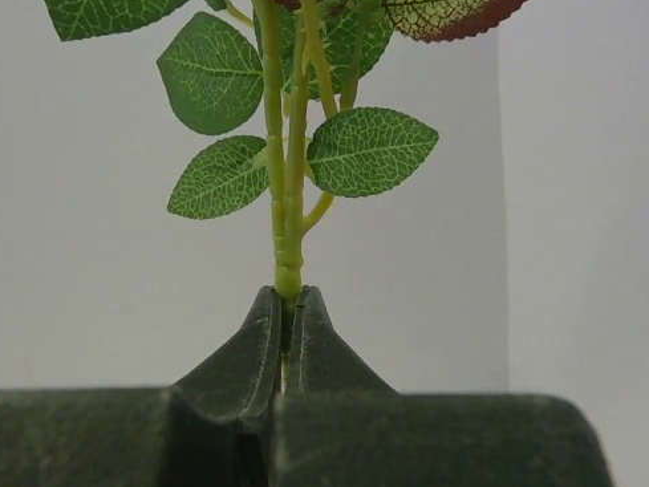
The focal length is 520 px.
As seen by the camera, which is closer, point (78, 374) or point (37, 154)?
point (37, 154)

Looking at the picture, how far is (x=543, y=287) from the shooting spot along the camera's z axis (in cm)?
56.6

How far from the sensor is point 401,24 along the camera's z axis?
0.109m

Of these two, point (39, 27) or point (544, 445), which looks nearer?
point (544, 445)

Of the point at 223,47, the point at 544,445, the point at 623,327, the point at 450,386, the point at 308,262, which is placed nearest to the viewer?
the point at 544,445

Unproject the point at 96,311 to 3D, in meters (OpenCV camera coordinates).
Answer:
(-0.227, 0.067, 0.512)

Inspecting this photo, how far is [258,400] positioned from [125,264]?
1.542ft

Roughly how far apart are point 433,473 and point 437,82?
0.551m

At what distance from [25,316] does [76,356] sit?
63 mm

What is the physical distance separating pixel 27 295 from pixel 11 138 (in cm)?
14.8

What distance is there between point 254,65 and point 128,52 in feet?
1.248

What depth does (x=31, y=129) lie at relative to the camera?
449 mm

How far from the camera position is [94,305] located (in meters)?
0.510

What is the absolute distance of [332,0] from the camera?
0.347 feet

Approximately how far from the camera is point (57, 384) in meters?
0.523

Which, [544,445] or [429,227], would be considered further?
[429,227]

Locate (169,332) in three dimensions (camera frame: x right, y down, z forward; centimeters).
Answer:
(-16.2, 9.3, 54.2)

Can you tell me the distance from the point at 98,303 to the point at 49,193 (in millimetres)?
117

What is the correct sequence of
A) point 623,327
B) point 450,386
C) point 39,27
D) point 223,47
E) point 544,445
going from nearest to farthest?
1. point 544,445
2. point 223,47
3. point 39,27
4. point 623,327
5. point 450,386

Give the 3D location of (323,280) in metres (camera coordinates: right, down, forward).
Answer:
(-0.002, 0.041, 0.575)

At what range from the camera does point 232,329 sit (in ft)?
1.843

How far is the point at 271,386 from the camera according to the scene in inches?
3.23

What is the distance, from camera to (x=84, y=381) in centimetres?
53.1
